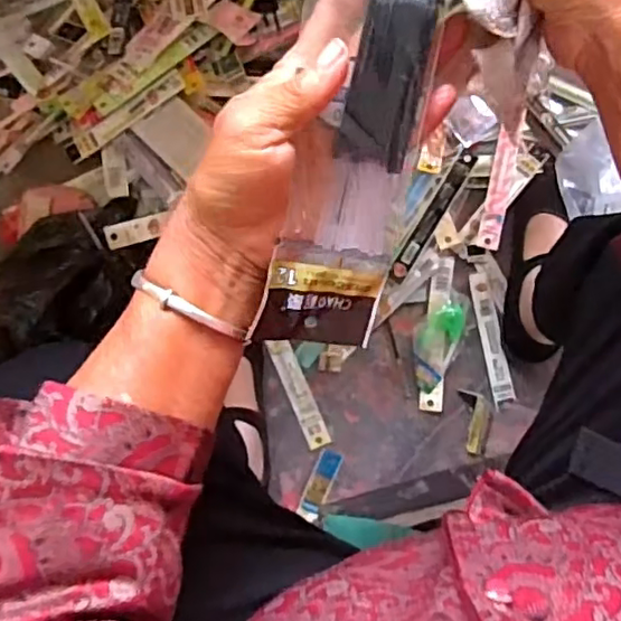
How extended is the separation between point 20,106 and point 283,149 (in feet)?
2.267

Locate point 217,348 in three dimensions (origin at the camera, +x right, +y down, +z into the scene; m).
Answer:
(-0.041, 0.016, 0.313)

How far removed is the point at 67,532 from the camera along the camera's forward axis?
28.2 cm

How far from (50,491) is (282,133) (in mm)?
169

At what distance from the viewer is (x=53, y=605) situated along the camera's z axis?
28.0cm

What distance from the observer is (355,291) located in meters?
0.322

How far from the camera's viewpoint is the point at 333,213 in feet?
0.990

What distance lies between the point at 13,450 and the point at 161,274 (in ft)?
0.294

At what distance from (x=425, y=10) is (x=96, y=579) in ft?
0.885

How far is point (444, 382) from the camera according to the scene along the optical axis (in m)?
0.776

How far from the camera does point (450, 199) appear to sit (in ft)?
2.488

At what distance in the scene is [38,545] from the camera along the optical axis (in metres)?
0.279

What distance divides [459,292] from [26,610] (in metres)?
0.589

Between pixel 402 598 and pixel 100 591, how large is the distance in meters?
0.121

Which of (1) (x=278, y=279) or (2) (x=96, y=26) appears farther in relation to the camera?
(2) (x=96, y=26)

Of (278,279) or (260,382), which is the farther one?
(260,382)

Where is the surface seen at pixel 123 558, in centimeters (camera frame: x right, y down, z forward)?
(-7.3, 9.8, 29.1)

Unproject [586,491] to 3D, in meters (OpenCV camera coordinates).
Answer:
(0.166, 0.107, 0.394)

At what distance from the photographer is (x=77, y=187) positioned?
2.661ft

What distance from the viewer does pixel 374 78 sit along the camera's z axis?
0.280m
